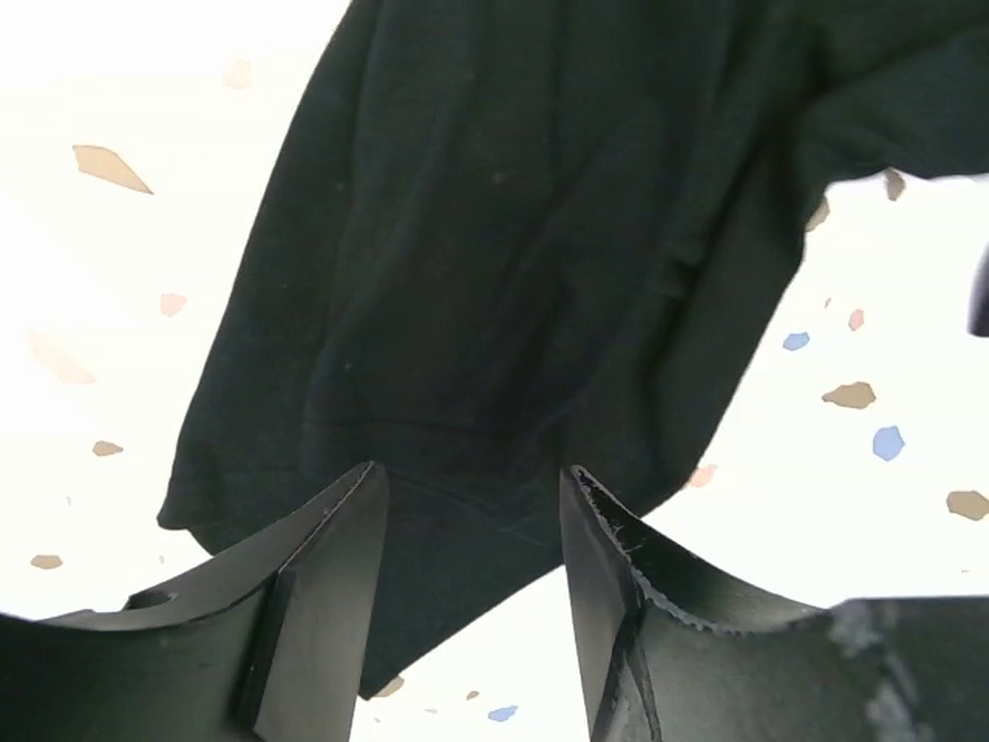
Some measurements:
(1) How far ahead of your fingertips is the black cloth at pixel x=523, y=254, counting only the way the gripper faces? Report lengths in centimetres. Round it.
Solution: 7
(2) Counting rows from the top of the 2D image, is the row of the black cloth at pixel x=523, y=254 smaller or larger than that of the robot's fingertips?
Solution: smaller
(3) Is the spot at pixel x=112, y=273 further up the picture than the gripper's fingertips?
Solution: yes
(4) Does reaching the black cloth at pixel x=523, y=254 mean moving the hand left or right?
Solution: right
